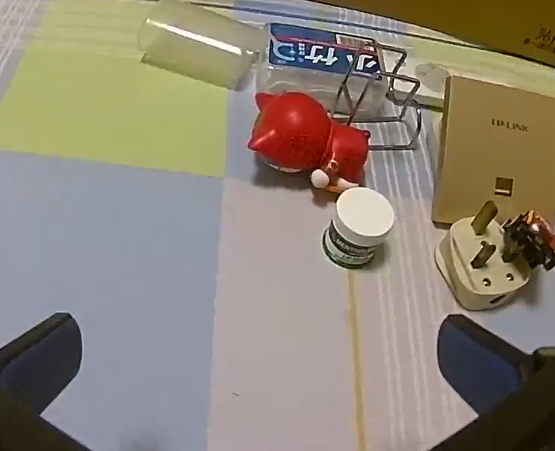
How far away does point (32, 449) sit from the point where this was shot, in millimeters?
Approximately 66 mm.

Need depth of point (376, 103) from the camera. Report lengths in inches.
Depth: 14.0 in.

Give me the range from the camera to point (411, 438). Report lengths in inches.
The depth is 9.7 in.

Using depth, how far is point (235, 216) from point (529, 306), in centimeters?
Best guess: 17.8 cm.

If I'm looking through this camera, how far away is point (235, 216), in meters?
0.301 m from the camera.

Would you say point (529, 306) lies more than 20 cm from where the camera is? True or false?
true

